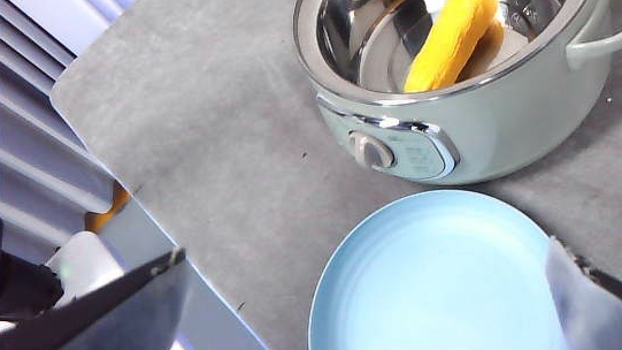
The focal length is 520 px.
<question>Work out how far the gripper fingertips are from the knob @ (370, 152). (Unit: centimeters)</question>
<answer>About 25.9 cm</answer>
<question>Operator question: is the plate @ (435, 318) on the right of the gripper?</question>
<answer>Yes</answer>
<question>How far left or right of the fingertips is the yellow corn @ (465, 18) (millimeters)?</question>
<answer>75 mm right</answer>
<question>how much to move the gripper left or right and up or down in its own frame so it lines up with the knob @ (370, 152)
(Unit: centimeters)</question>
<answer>0.1 cm left, then 6.2 cm down</answer>
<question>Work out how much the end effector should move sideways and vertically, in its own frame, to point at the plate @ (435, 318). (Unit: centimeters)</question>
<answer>4.7 cm right, then 18.0 cm down</answer>
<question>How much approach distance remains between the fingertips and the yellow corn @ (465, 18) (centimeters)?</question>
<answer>About 31.8 cm</answer>
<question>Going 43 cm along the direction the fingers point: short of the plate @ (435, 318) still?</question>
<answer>No</answer>
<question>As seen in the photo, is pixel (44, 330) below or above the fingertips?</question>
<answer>Below</answer>
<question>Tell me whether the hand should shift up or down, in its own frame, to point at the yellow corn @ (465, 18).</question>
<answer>Up</answer>
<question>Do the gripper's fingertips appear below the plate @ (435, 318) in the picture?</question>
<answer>No</answer>
